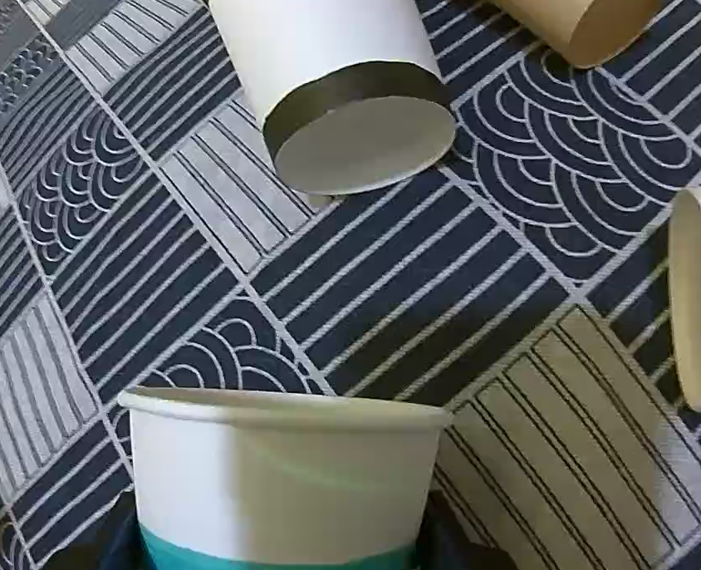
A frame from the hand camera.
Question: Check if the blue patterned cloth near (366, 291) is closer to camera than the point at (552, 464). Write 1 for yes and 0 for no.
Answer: 0

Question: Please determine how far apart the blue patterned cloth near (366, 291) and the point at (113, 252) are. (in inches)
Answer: Approximately 4.4in.

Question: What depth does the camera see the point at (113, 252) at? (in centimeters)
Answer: The point at (113, 252) sits about 20.0cm away.

